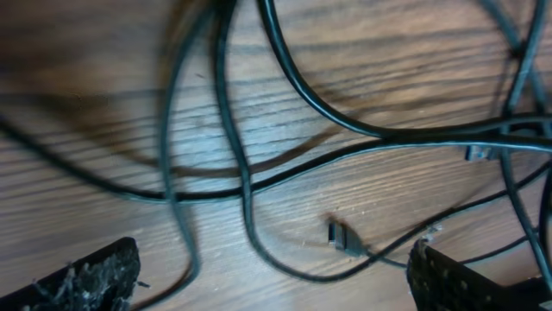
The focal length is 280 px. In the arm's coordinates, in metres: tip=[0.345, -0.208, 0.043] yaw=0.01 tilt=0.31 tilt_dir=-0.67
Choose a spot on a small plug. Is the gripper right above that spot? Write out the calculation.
Small plug: pixel (343, 238)
Where the gripper would land: (250, 166)
Error right in the picture: about 0.059 m
Error up in the picture: about -0.073 m
Picture right, in the arm's axes = (cos(yaw), sin(yaw)) = (cos(0.01), sin(0.01)) = (1.000, 0.010)
Picture up, in the arm's axes = (-sin(yaw), cos(yaw)) = (-0.010, 1.000)
Move = error right * picture right + error up * picture up = 0.059 * (1.000, 0.010) + (-0.073) * (-0.010, 1.000) = (0.060, -0.072) m
New position = tip + move = (0.345, -0.208) + (0.060, -0.072) = (0.405, -0.280) m
Distance to move = sqrt(0.060^2 + (-0.072)^2) = 0.094 m
Lined up (within 0.02 m)? 0.094 >= 0.02, so no
